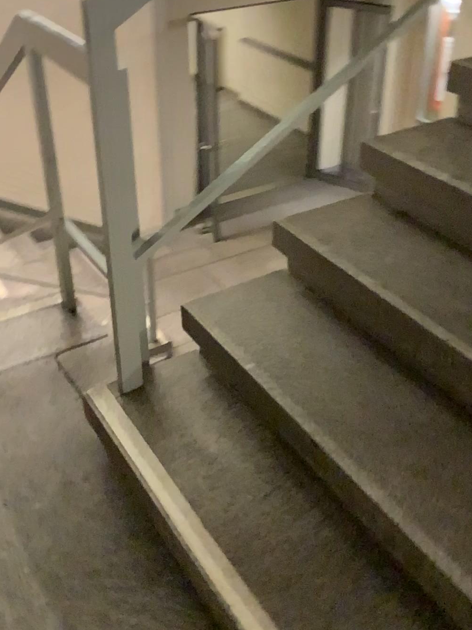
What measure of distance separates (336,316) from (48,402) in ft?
2.73

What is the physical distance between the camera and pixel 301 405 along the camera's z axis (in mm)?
1604

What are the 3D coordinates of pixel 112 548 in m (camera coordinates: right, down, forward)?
(-0.27, 0.51, 1.69)

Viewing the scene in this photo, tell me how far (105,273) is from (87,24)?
60cm

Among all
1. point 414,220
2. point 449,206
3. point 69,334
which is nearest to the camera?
point 449,206

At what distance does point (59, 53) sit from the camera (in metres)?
1.69

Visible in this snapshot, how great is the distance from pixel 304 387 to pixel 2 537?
0.75 m

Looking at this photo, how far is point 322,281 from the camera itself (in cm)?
188

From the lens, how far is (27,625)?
5.07ft

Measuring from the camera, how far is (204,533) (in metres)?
1.53

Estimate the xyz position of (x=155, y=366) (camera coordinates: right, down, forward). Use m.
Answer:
(-0.21, 0.13, 1.99)

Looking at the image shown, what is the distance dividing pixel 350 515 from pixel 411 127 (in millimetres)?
1074

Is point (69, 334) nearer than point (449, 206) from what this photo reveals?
No

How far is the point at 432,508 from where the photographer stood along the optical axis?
4.53 feet

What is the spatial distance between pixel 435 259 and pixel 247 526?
753 millimetres

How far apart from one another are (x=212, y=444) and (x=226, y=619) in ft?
1.31

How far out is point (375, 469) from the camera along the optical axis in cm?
145

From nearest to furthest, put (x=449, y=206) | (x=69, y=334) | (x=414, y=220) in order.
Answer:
(x=449, y=206)
(x=414, y=220)
(x=69, y=334)

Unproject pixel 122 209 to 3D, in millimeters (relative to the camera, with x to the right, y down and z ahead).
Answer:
(-260, -241, 1708)

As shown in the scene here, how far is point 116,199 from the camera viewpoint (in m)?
1.69

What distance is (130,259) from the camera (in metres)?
1.75

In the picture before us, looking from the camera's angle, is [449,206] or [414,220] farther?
[414,220]
